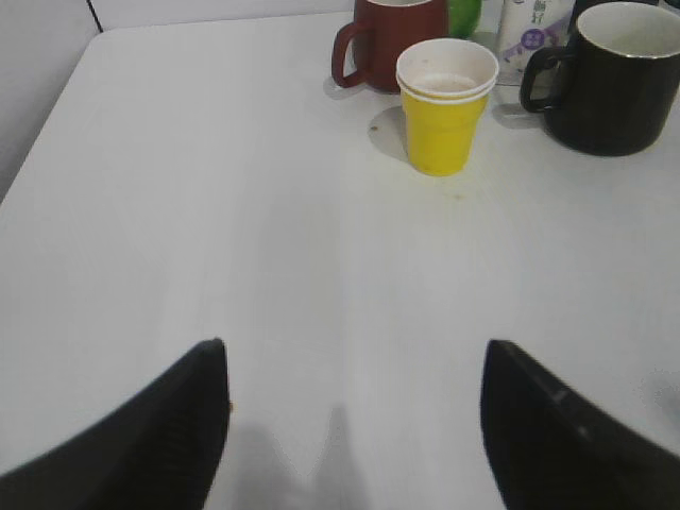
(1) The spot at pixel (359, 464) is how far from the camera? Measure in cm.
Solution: 26.9
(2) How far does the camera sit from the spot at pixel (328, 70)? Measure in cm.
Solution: 52.7
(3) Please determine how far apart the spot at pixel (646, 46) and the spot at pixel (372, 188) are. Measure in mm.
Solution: 235
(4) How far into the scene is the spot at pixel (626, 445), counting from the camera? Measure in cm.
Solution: 7.6
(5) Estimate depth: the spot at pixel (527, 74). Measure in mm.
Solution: 404
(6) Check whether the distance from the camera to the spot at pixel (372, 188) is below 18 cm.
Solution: No
